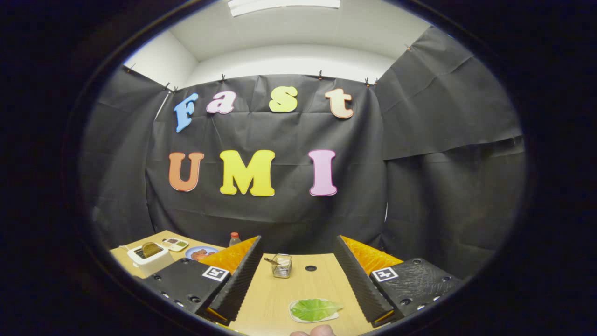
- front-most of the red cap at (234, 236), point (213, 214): The red cap at (234, 236).
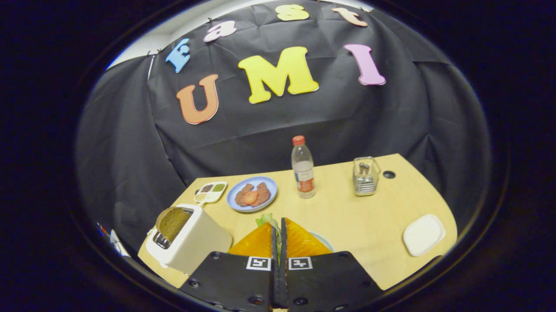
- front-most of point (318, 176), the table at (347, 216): The table at (347, 216).
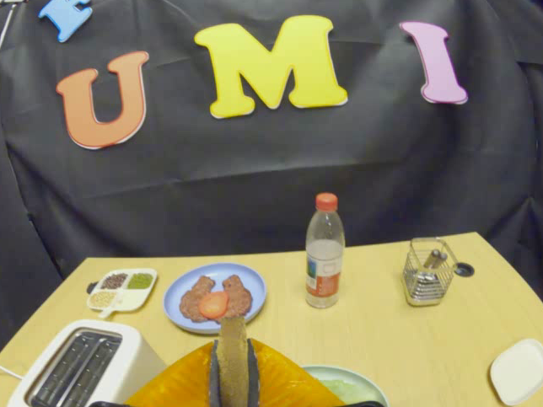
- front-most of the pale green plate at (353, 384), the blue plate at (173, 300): The pale green plate.
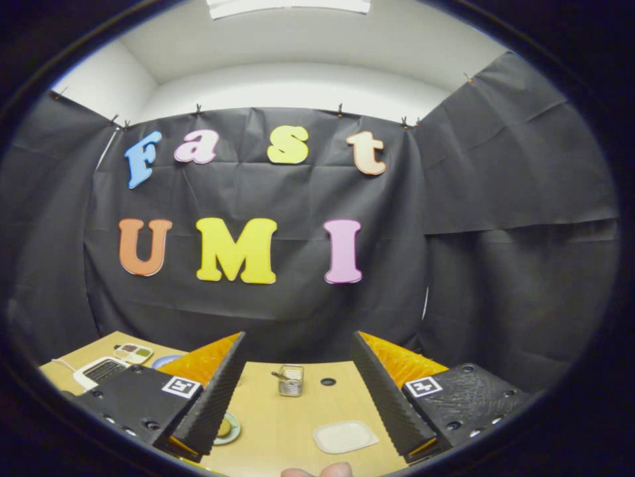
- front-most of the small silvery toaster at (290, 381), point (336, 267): The small silvery toaster at (290, 381).
